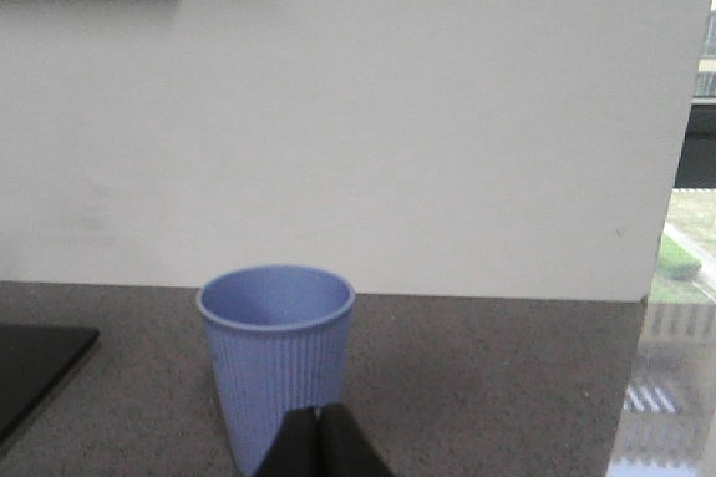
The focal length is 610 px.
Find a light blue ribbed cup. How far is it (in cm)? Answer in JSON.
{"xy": [269, 304], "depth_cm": 35.8}
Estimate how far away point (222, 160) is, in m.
0.542
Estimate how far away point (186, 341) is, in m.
0.489
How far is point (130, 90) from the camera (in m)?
0.524
